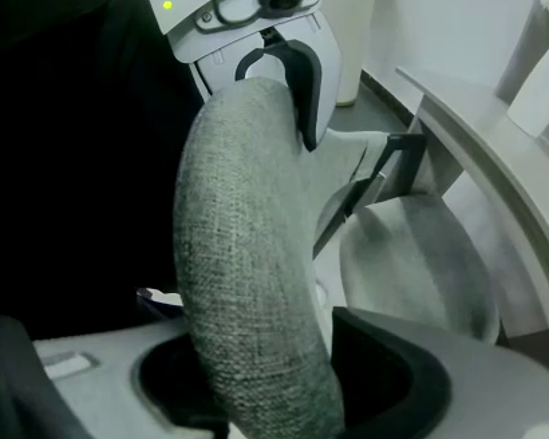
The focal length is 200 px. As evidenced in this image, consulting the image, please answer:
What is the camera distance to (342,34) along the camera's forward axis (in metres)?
0.711

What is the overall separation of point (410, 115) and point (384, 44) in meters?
0.528

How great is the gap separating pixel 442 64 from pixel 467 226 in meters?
0.701

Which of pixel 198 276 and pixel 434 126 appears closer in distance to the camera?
pixel 198 276

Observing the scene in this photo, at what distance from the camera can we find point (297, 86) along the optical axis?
15.7 cm

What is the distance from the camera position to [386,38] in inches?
32.46

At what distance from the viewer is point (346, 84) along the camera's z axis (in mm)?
926

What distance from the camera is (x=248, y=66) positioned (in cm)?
12.7

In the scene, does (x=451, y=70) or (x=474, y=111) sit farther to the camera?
(x=451, y=70)

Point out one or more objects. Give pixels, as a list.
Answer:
- seat (415, 254)

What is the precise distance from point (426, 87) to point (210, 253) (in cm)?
45.3

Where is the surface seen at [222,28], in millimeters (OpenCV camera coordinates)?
(-38, -125, 101)

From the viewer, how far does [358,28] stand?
2.202ft

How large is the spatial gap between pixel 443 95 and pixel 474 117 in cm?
7.2

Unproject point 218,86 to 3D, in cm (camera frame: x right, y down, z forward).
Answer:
(-4.2, -9.4, 12.6)

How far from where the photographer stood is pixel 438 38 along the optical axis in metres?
0.501

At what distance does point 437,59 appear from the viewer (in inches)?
22.02

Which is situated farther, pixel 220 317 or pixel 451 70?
pixel 451 70
